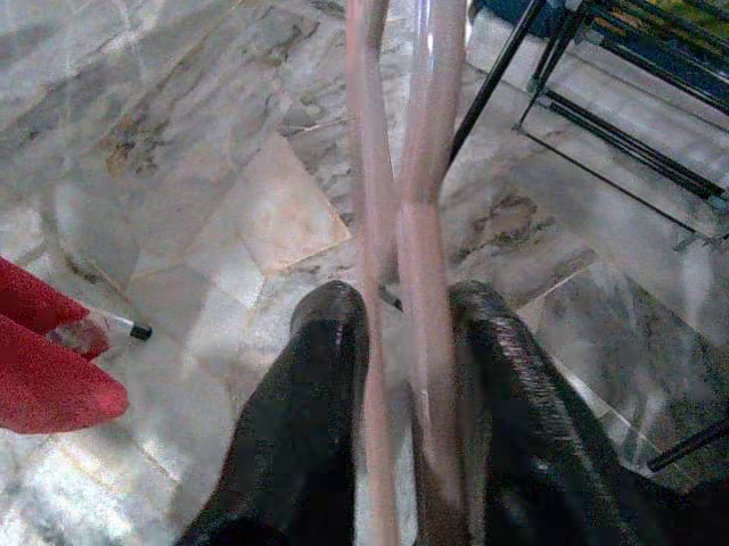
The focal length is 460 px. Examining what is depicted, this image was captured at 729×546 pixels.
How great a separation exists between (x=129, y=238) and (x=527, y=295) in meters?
0.746

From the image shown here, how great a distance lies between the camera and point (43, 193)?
0.843 metres

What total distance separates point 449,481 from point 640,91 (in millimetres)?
1151

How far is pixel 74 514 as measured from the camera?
0.616 metres

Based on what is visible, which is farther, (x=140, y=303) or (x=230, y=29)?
(x=230, y=29)

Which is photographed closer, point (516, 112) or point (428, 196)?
point (428, 196)

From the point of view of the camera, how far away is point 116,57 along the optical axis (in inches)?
39.82

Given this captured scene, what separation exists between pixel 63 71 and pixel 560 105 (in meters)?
1.112

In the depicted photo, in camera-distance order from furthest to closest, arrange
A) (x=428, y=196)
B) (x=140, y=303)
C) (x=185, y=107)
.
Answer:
(x=185, y=107) > (x=140, y=303) > (x=428, y=196)

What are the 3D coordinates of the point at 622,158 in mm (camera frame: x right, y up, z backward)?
(593, 255, -1068)

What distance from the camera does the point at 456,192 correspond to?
3.180 feet

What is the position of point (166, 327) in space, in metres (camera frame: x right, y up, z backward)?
(-0.333, -0.098, -0.759)

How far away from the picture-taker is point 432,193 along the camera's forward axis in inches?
3.72

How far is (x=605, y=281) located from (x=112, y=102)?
3.526 ft

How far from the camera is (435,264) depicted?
0.293ft

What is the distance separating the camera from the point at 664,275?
936 mm

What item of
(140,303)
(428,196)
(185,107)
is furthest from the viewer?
(185,107)

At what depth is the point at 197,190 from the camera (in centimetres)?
88.8

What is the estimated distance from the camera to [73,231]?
32.24 inches

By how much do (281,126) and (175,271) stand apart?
39.1 cm

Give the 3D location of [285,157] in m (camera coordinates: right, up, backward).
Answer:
(-0.170, 0.230, -0.953)

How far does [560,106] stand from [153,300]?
97.8cm
